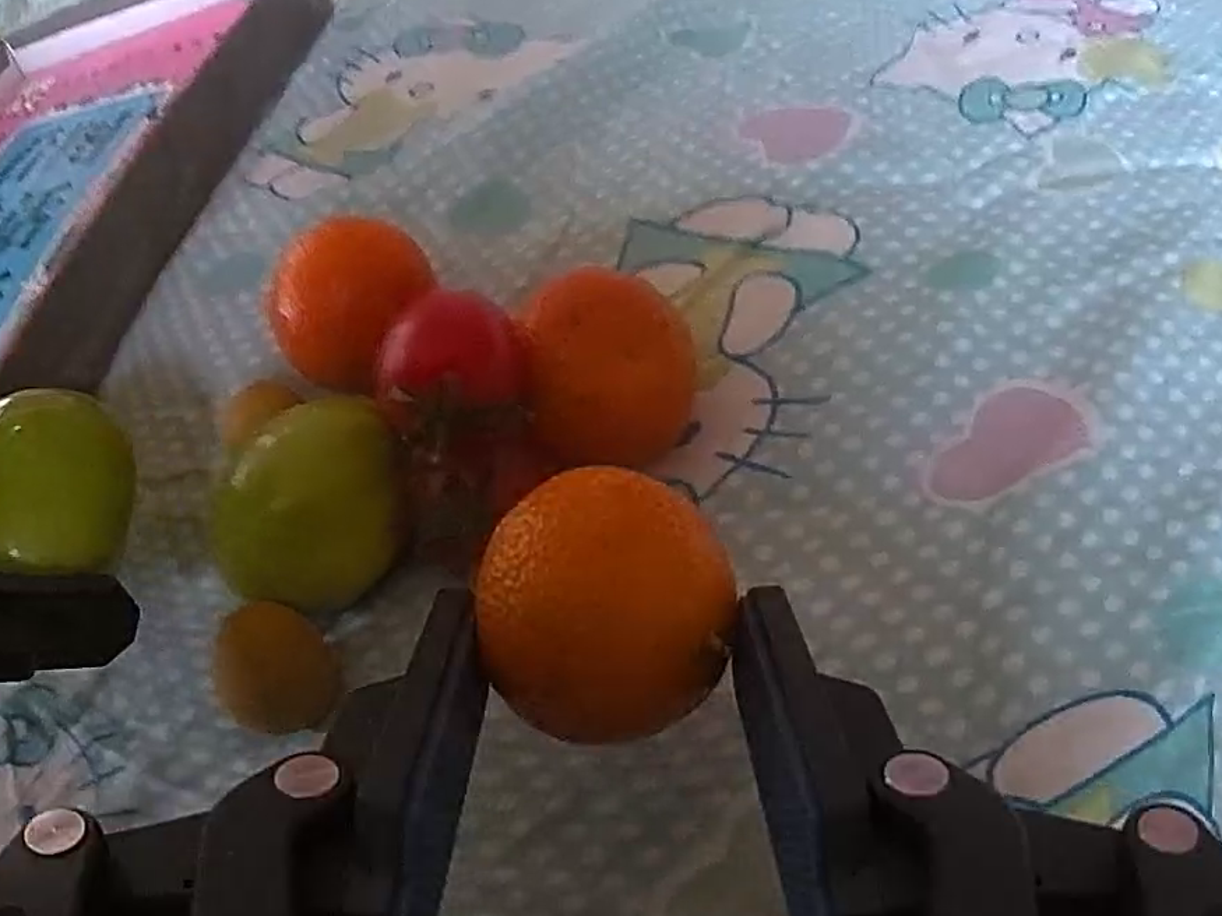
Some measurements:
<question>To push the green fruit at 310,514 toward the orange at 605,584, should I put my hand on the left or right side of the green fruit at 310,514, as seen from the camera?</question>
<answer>left</answer>
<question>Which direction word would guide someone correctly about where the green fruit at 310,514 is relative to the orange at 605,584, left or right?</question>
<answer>left</answer>
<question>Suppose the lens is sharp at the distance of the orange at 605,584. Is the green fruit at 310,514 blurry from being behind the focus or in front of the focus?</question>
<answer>behind the focus</answer>
